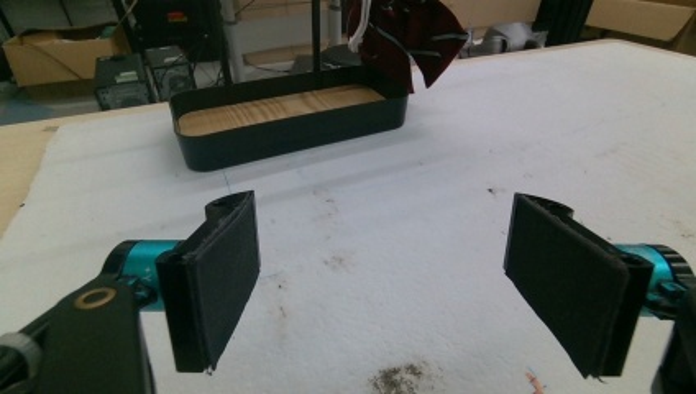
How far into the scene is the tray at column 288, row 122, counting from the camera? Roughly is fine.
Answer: 28cm
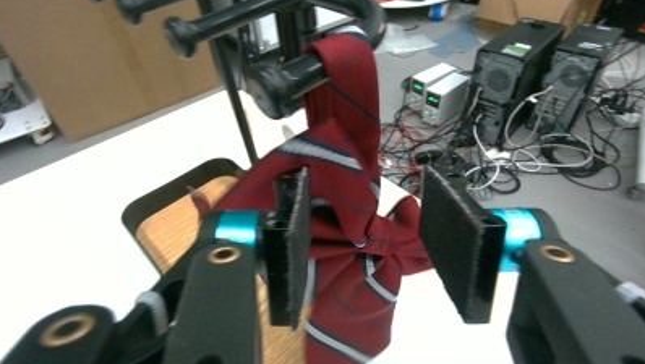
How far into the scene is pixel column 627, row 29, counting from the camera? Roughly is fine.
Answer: 199cm
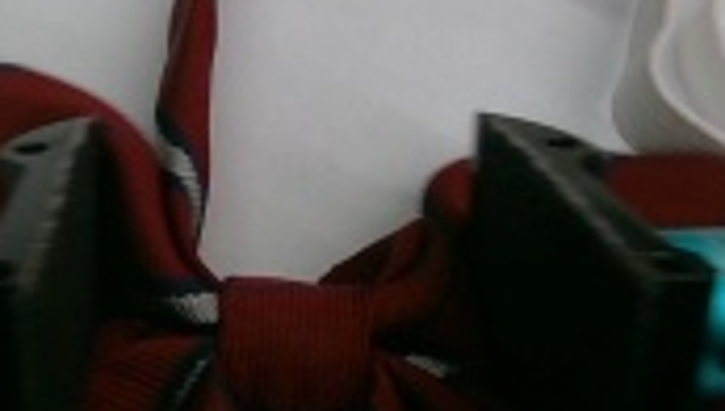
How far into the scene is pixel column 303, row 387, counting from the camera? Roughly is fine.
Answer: 8cm
